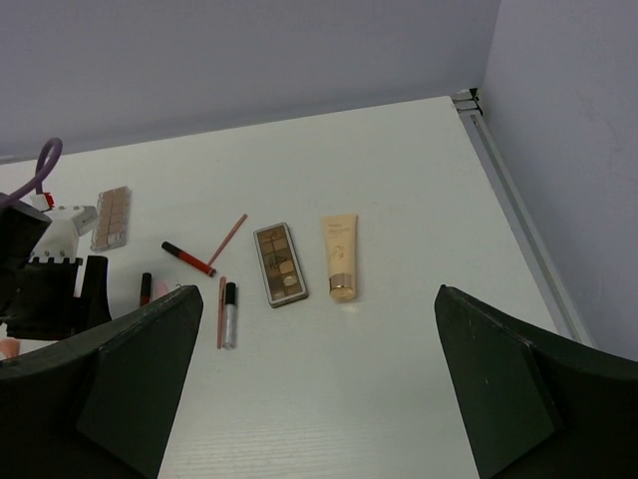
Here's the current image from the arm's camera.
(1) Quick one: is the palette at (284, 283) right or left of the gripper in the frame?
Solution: left
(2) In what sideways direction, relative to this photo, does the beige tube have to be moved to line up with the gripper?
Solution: left
